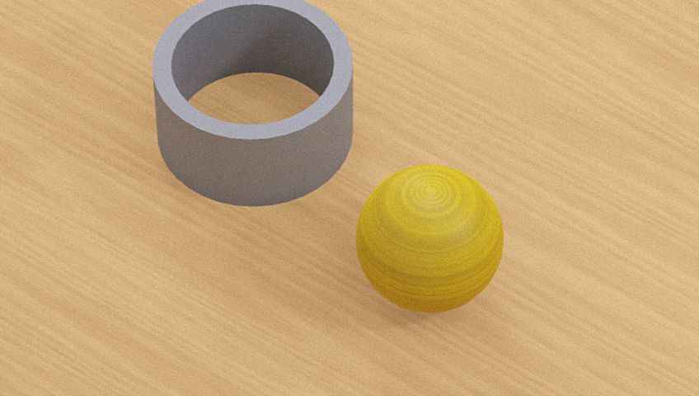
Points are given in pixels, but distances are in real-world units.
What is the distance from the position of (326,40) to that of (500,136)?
97 millimetres

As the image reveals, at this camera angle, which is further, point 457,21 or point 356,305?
point 457,21

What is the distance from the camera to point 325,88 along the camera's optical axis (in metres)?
1.446

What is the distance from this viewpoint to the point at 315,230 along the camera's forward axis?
140.3 centimetres

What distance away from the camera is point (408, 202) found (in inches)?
52.34

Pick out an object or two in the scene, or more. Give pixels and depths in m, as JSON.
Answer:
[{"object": "ball", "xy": [429, 238], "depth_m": 1.323}]

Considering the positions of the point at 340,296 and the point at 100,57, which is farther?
the point at 100,57

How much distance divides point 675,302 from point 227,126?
219 millimetres

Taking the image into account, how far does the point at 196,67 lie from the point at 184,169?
0.060m

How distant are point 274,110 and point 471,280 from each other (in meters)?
0.166

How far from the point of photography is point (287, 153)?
138.7cm

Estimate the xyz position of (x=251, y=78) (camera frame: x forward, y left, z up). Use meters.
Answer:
(1.464, 0.047, 0.058)

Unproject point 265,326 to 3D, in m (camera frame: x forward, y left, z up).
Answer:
(1.367, 0.038, -0.058)

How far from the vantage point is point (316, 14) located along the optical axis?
1425 millimetres

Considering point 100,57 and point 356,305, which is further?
point 100,57

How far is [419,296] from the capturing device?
4.383 feet

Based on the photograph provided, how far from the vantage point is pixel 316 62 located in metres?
1.441

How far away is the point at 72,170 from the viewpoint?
4.681 feet
